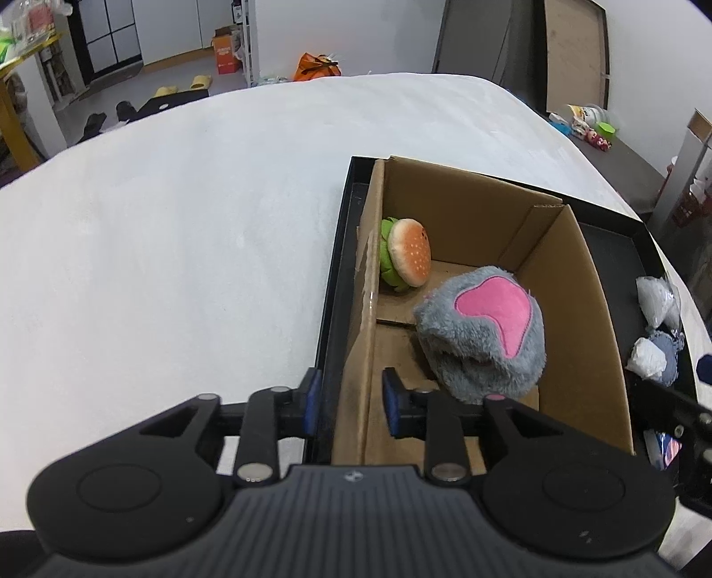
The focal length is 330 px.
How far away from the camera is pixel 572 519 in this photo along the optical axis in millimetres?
39

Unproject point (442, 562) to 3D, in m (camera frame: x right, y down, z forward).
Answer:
(0.014, 0.040, 0.036)

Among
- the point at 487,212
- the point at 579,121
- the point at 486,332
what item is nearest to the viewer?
the point at 486,332

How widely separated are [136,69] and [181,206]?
271.2 centimetres

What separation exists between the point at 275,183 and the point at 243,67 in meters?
1.63

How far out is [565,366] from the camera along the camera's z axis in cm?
19.3

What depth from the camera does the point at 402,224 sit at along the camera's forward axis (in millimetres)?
223

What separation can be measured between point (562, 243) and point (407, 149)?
254 millimetres

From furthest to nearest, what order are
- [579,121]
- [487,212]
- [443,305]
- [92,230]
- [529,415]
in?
[579,121] > [92,230] > [487,212] > [443,305] > [529,415]

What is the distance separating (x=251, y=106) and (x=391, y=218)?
0.38 meters

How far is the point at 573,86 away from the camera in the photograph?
60.7 centimetres

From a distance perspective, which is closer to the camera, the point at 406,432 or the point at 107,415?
the point at 406,432

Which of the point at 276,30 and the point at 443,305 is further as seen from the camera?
the point at 276,30

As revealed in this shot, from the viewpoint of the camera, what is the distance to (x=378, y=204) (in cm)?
17.3

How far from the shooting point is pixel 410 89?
1.684 feet

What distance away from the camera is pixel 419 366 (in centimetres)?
23.0

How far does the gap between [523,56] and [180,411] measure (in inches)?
35.94

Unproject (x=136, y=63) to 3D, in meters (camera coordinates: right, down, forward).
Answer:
(-1.818, -1.969, 1.810)

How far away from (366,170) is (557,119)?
614 mm

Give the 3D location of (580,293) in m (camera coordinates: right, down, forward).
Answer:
(0.156, -0.002, 0.187)

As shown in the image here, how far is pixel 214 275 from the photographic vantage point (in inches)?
10.87

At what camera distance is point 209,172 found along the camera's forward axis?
355 millimetres

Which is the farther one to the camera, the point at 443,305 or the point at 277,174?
the point at 277,174
